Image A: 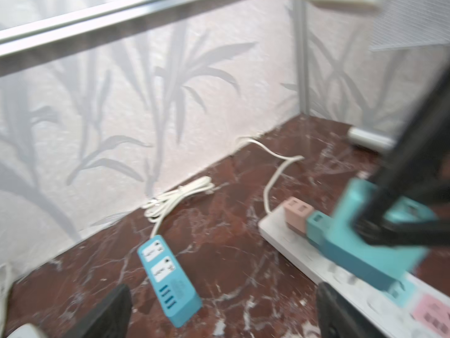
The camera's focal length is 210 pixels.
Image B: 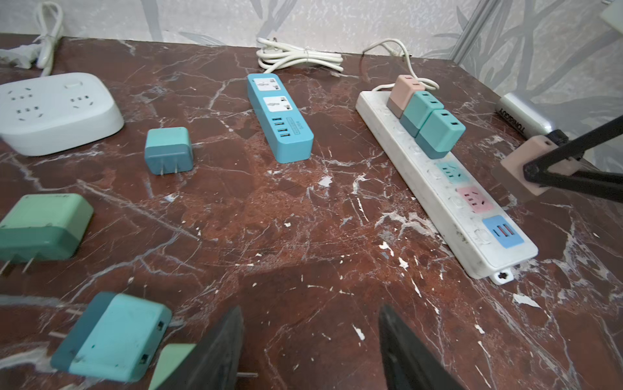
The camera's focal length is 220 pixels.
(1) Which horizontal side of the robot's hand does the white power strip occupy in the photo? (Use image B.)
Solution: right
